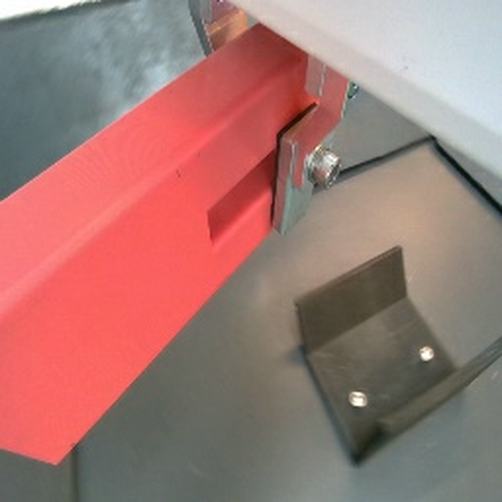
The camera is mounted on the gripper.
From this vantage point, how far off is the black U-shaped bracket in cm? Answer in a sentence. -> That's 27.4 cm.
